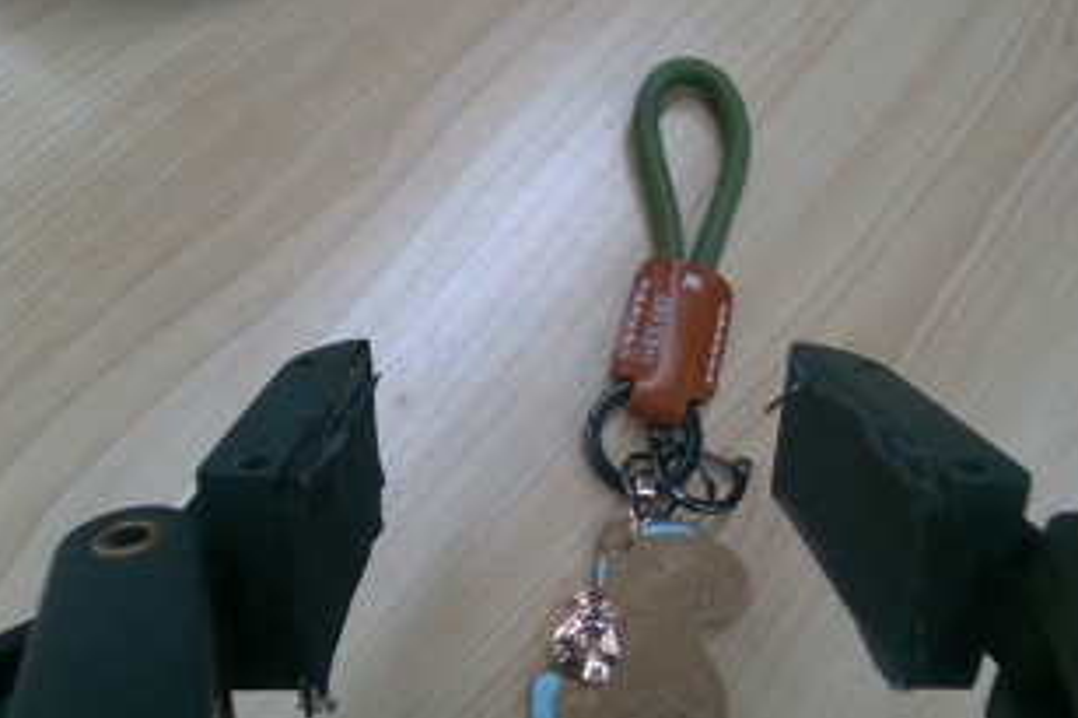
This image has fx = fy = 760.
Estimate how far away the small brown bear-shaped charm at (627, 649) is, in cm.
16.9
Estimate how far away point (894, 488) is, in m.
0.08
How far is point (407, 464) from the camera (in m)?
0.18
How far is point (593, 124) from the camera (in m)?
0.21
